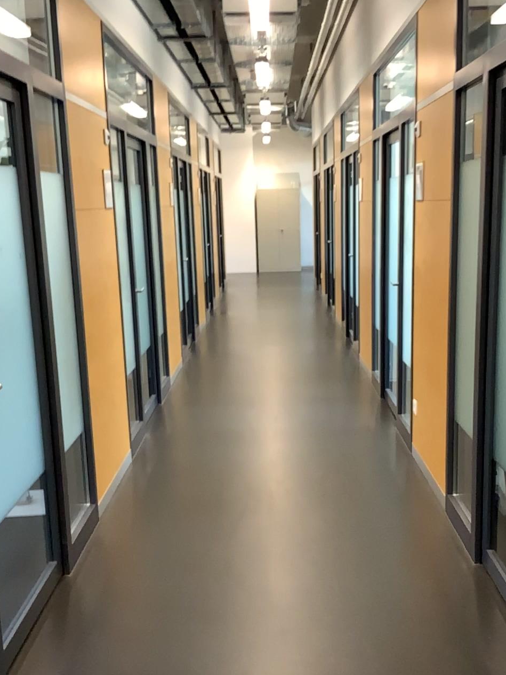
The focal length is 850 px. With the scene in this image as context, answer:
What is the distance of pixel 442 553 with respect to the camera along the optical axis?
3.80m

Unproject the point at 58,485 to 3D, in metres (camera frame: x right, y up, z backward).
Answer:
(-0.84, -0.64, -3.70)

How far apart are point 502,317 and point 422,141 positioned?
1610mm

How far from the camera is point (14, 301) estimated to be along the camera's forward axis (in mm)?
3214

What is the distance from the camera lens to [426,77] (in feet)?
15.2

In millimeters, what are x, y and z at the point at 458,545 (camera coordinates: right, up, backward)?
(942, -956, -3859)

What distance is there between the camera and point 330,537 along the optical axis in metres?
4.05

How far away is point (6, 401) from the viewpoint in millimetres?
3093

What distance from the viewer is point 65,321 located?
3914mm

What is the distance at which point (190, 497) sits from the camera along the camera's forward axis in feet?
15.3

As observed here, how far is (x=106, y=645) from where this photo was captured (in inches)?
122

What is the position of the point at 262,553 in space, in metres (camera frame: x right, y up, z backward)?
(0.04, -0.99, -3.89)

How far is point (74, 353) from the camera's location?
4.00 m
